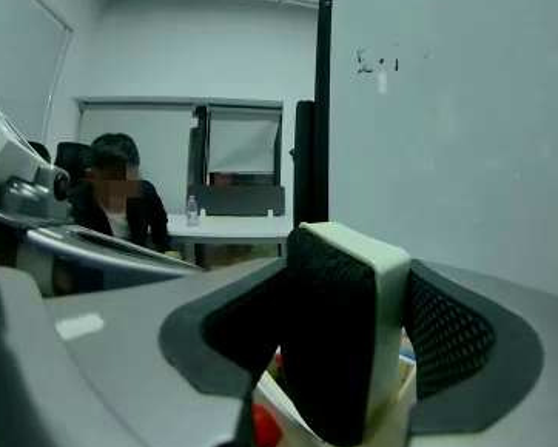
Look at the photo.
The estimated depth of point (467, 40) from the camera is 8.1 cm.
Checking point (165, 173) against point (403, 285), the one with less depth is point (403, 285).
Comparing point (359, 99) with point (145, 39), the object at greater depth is point (145, 39).
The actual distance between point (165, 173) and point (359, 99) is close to 228.8 cm.
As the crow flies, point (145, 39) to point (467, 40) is 274.2 cm.
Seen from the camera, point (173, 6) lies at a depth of 168.3 cm.
